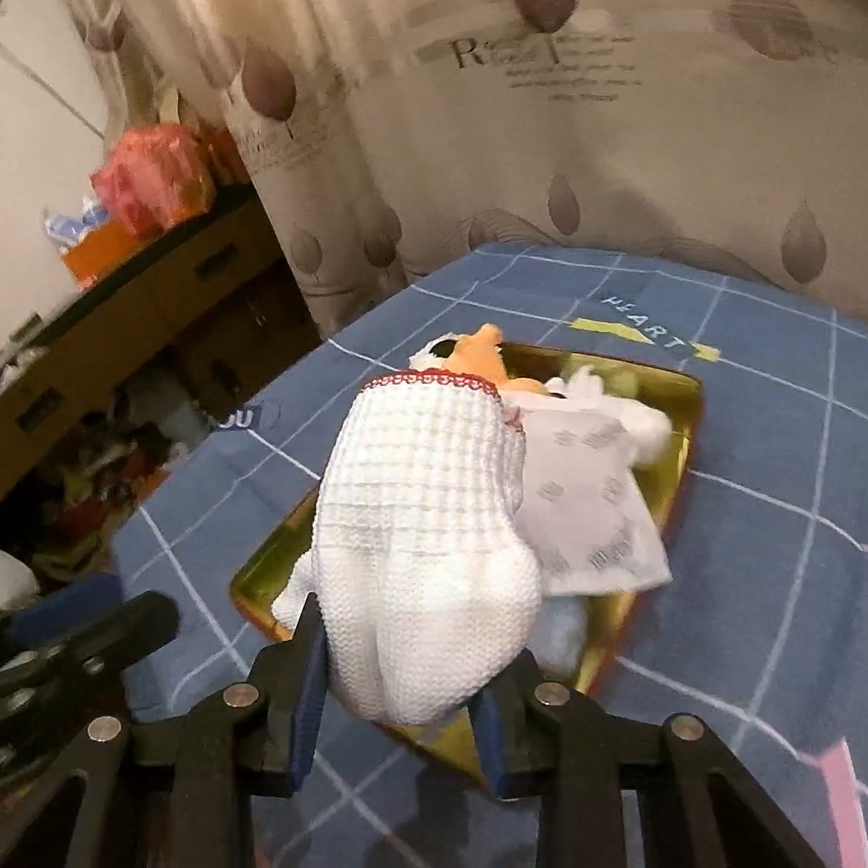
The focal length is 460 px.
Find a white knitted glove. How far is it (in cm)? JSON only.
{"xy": [422, 574], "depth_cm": 9.4}
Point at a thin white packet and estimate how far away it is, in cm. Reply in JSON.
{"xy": [584, 519], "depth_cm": 16.5}
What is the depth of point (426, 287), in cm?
49.9
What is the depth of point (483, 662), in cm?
8.7
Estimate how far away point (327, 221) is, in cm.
64.7
